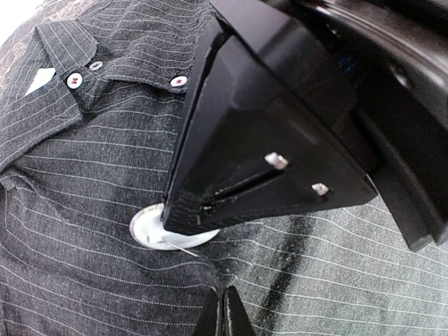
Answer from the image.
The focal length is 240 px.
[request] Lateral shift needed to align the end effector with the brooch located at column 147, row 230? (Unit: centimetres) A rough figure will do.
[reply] left 3
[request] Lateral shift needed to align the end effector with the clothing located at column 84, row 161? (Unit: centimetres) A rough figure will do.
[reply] left 8
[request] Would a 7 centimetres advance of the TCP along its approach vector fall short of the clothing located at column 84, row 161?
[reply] nope
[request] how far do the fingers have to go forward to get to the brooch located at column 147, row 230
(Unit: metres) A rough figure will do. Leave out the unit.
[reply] 0.02
